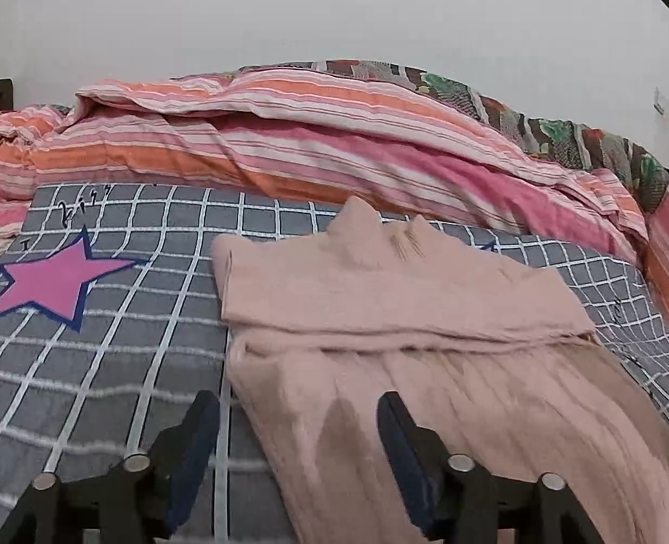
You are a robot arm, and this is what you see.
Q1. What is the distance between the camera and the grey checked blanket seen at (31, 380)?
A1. approximately 12.6cm

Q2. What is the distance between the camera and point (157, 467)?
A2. approximately 5.9cm

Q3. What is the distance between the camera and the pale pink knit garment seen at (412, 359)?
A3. approximately 20.2cm

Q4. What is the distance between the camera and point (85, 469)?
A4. approximately 9.5cm

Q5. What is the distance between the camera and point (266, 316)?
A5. approximately 19.9cm

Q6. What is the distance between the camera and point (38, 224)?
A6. approximately 29.0cm

